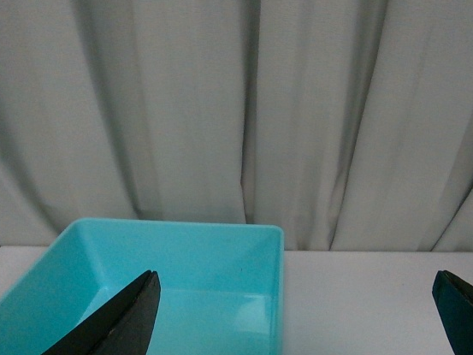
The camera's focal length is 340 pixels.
Please estimate the fingertips' distance from the turquoise plastic bin @ (214,351). [inches] Answer: 12.0
